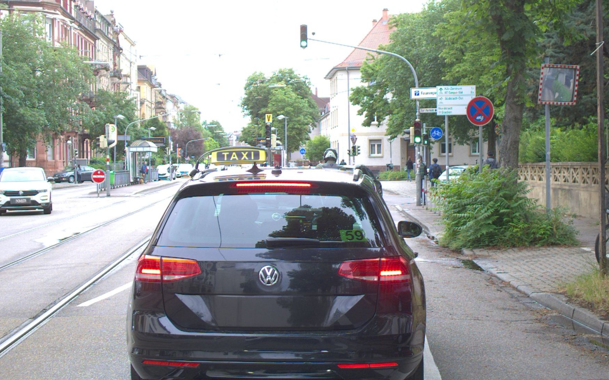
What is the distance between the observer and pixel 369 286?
633cm

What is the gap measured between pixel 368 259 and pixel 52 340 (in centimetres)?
489

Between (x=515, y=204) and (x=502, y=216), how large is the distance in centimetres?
32

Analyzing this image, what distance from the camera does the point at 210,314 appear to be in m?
6.41

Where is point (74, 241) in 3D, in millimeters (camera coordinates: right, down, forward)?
(-4556, 1013, 23558)

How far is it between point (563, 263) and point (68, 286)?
7907 mm

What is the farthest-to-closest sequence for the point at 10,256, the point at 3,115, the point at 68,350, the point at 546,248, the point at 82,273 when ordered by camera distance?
the point at 3,115, the point at 546,248, the point at 10,256, the point at 82,273, the point at 68,350

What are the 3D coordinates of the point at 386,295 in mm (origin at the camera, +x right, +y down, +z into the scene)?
(441, 564, 6409)

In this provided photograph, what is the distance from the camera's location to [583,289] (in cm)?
1337

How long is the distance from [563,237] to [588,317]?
9.36 metres

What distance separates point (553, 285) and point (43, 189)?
25169mm

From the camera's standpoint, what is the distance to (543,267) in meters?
18.0

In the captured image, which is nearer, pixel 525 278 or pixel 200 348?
pixel 200 348

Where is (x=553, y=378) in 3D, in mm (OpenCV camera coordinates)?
(1863, 1402, 8926)

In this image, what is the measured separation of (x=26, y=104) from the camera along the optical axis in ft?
260

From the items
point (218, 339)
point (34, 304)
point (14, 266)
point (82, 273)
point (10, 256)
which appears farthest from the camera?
point (10, 256)

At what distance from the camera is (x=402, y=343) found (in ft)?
20.7

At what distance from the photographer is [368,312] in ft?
20.9

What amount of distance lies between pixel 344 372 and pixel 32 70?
75657 millimetres

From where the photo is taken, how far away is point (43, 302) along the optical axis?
42.7 ft

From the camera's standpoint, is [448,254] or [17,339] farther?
[448,254]

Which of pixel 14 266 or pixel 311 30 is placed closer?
pixel 14 266

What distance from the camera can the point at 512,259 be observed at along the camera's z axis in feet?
65.7
